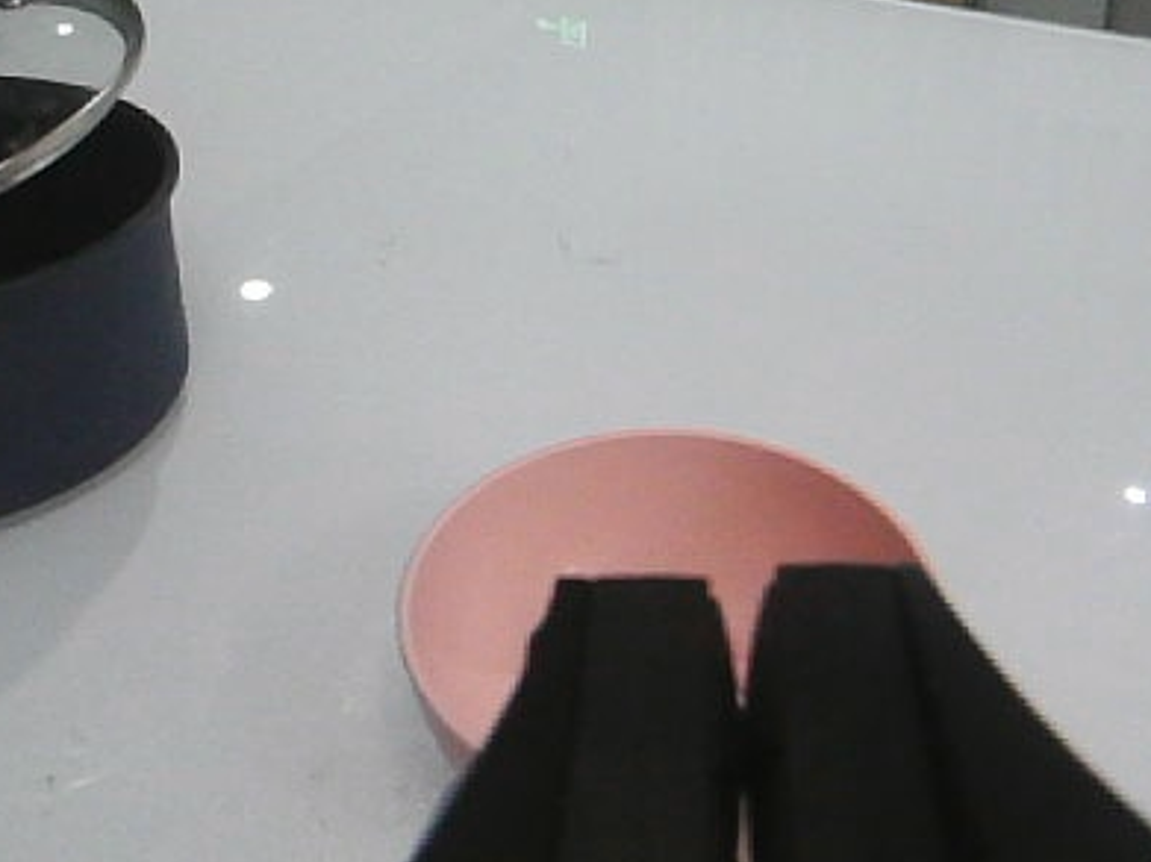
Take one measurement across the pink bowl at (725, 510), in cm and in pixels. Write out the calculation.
Physical span ≈ 13.6 cm
Edge pixels: (401, 636), (866, 495)
Apparent span = √((866 − 401)² + (636 − 495)²) = 486 px
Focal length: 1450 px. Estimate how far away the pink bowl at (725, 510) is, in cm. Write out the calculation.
Distance = focal length × physical span / apparent span = 1450 × 13.6 / 486 = 40.6 cm
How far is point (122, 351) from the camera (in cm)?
46.5
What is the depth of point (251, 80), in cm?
76.7
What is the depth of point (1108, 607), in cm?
45.5
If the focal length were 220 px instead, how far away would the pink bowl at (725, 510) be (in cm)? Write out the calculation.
Distance = focal length × physical span / apparent span = 220 × 13.6 / 486 = 6.2 cm
